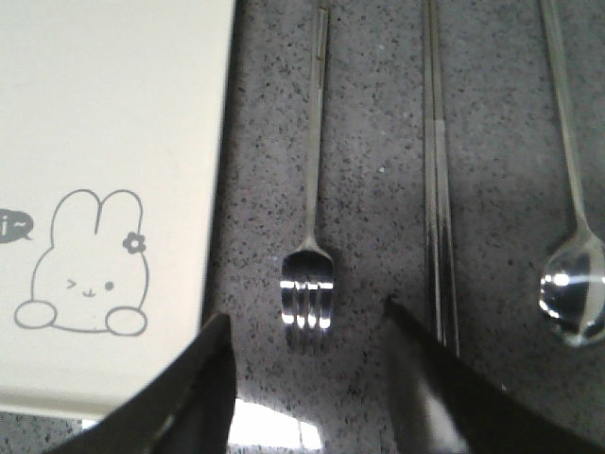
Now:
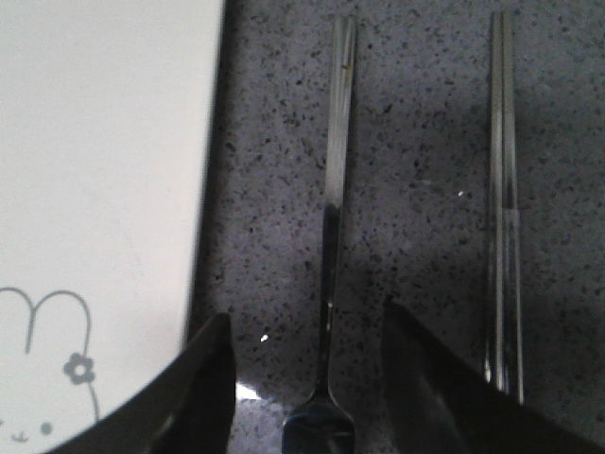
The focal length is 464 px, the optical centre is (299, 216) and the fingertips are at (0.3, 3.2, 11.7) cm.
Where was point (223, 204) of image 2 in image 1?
[237, 129]
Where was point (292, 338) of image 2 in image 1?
[288, 217]
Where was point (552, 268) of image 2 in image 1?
[471, 161]
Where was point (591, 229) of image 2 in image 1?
[497, 134]
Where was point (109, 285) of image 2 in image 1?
[155, 184]
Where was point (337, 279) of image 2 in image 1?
[319, 176]
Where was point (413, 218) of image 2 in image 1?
[372, 132]
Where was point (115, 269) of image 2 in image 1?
[160, 173]
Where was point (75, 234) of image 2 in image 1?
[131, 150]
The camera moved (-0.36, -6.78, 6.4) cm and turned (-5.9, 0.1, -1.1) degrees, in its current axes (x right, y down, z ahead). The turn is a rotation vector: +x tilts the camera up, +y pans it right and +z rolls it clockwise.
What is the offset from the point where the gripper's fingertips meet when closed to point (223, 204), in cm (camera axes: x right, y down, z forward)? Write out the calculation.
Same point in image 1: (237, 129)
Lens distortion: small
Without the rotation = (237, 129) rotated by (5.9, -0.1, 1.1) degrees = (237, 77)
Parallax in y = 77 − 204 = -127 px
Pixels from centre = 77 − 216 = -139 px
Depth = (focal length × move down − pixels from centre × move ahead) / parallax = (464 × (-6.78) − (-139) × 6.4) / (-127) = (-3145.92 − (-889.6)) / (-127) = -2256.32 / (-127) = 17.8 cm
Right of the camera = (x − centre x) × depth / focal length = (223 − 299) × 17.8 / 464 = -2.9 cm
Down from the camera = (y − centre y) × depth / focal length = (204 − 216) × 17.8 / 464 = -0.5 cm
From the fingertips = (right, down, depth) − fingertips = (-2.9, -0.5, 17.8) − (0.3, 3.2, 11.7) = (-3.2, -3.7, 6.1) cm
Between the fingers? no
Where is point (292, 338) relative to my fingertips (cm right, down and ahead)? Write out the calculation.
Same point in image 1: (288, 217)
Lens distortion: small
Without the rotation = (288, 217) rotated by (5.9, -0.1, 1.1) degrees = (288, 169)
Parallax in y = 169 − 338 = -169 px
Pixels from centre = 169 − 216 = -47 px
Depth = (focal length × move down − pixels from centre × move ahead) / parallax = (464 × (-6.78) − (-47) × 6.4) / (-169) = (-3145.92 − (-300.8)) / (-169) = -2845.12 / (-169) = 16.8 cm
Right of the camera = (x − centre x) × depth / focal length = (292 − 299) × 16.8 / 464 = -0.3 cm
Down from the camera = (y − centre y) × depth / focal length = (338 − 216) × 16.8 / 464 = 4.4 cm
From the fingertips = (right, down, depth) − fingertips = (-0.3, 4.4, 16.8) − (0.3, 3.2, 11.7) = (-0.6, 1.2, 5.1) cm
Between the fingers? no
